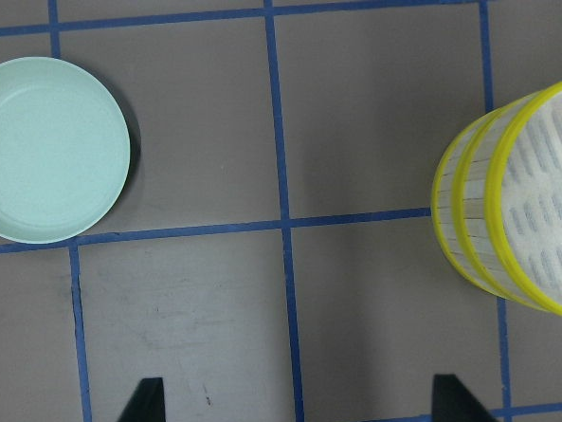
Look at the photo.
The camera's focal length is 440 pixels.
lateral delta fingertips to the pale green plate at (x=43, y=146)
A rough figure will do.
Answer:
left: 256 mm
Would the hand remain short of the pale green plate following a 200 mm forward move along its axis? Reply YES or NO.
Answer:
YES
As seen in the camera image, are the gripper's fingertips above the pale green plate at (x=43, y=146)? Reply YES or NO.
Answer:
NO
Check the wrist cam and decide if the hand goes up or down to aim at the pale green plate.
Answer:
up
